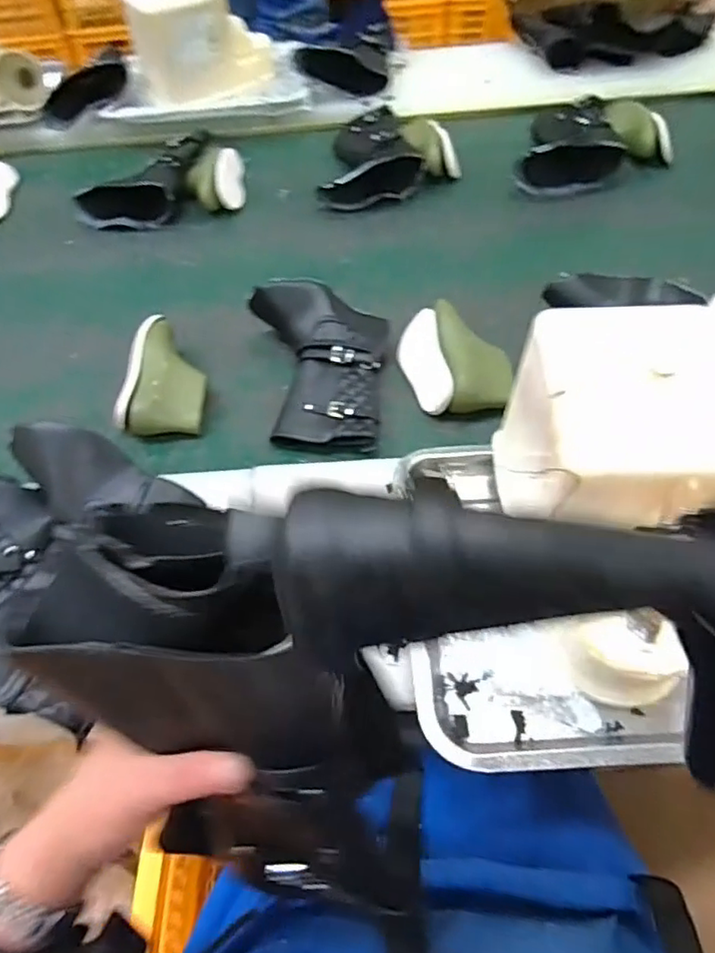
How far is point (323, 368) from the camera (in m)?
0.667
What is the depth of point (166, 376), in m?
0.693
